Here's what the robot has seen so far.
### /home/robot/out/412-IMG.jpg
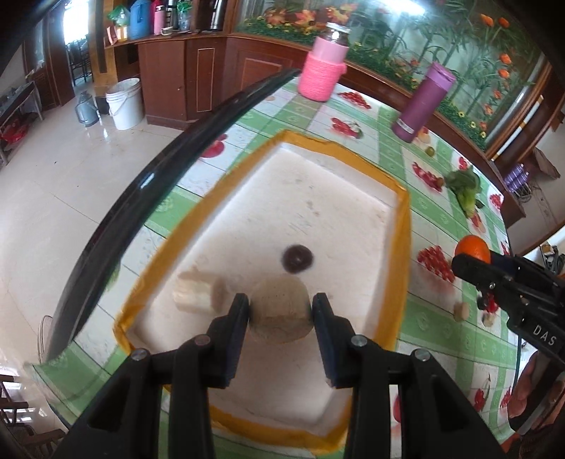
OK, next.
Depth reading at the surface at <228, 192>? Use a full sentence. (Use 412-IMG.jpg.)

The picture puts the surface at <228, 192> at a depth of 0.207 m.

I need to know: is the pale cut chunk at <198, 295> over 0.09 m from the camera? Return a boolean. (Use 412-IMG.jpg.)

True

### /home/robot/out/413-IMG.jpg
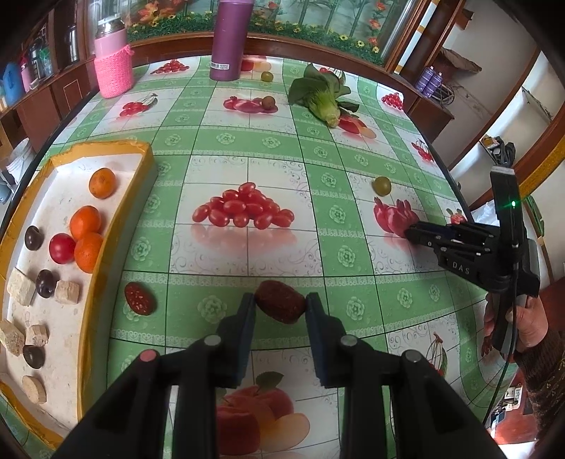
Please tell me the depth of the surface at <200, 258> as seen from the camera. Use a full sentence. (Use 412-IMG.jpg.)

The range from the camera to the surface at <200, 258> is 0.187 m.

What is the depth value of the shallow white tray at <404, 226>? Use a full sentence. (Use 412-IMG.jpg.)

The shallow white tray at <404, 226> sits 0.215 m from the camera.

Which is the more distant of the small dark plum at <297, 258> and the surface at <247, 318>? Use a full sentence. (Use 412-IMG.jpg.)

Comparing how far the small dark plum at <297, 258> and the surface at <247, 318> are from the camera, the farther is the small dark plum at <297, 258>.

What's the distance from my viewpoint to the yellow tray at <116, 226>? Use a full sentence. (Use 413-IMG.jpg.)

By my estimate, the yellow tray at <116, 226> is 0.127 m from the camera.

